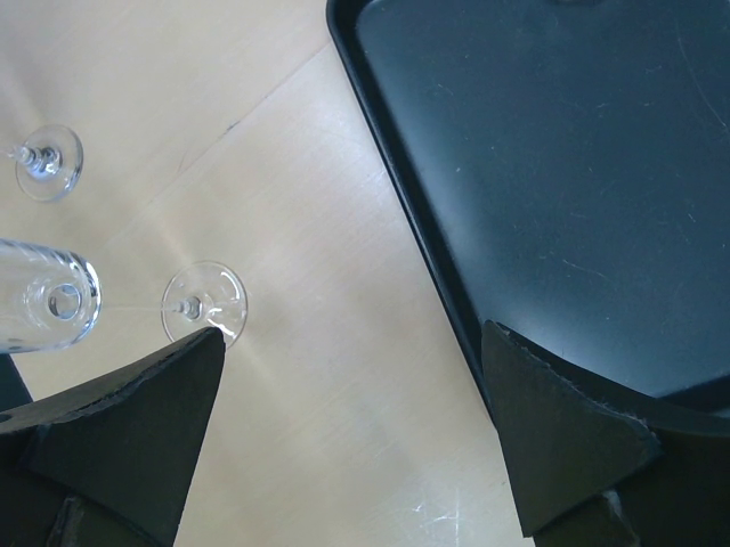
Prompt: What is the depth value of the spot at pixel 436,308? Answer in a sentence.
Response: The distance from the camera to the spot at pixel 436,308 is 0.287 m.

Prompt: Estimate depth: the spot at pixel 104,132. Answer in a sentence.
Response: Seen from the camera, the spot at pixel 104,132 lies at a depth of 0.363 m.

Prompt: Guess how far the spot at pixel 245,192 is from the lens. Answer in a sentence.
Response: The range from the camera to the spot at pixel 245,192 is 0.327 m.

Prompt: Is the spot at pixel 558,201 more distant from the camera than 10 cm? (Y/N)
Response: Y

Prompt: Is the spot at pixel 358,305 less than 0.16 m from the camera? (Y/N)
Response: N

